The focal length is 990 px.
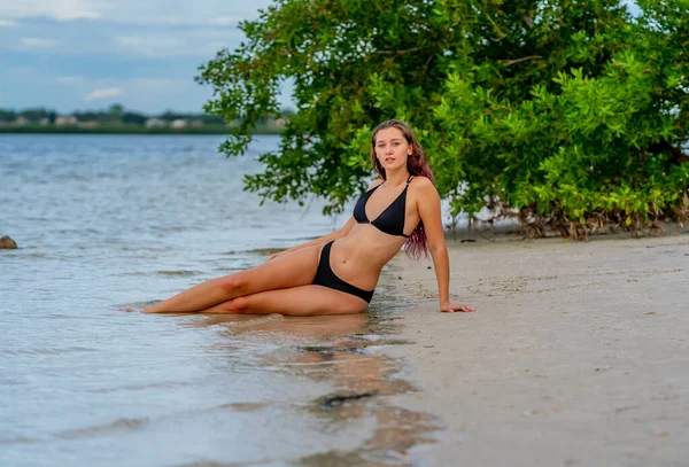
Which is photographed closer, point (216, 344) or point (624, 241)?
point (216, 344)

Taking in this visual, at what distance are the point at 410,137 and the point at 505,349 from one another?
87.0 inches

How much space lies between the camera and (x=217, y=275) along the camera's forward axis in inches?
391

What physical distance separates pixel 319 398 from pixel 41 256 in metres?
8.13

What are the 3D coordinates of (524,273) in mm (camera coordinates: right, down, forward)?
(1579, 353, 8688)

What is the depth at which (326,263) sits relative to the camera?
714 cm

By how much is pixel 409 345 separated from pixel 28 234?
10.8m

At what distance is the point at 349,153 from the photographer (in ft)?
39.2

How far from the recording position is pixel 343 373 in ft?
16.5

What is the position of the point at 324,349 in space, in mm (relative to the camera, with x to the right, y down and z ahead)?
(-116, 672, 5730)

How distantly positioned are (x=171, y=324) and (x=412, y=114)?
5641mm

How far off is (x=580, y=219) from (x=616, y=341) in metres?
5.26

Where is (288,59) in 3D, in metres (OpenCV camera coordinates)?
(-0.68, -2.14, 12.10)

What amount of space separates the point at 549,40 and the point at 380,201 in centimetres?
520

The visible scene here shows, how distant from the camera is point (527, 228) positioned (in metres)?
11.6

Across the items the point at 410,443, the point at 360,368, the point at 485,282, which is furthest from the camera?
the point at 485,282

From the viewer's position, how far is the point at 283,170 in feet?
43.5

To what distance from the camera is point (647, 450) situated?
11.8ft

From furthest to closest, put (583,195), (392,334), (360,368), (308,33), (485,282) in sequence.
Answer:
(308,33)
(583,195)
(485,282)
(392,334)
(360,368)

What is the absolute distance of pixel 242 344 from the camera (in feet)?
19.7

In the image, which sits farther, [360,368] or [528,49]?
[528,49]

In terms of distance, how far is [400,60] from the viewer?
12461mm

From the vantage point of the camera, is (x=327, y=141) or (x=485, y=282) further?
(x=327, y=141)
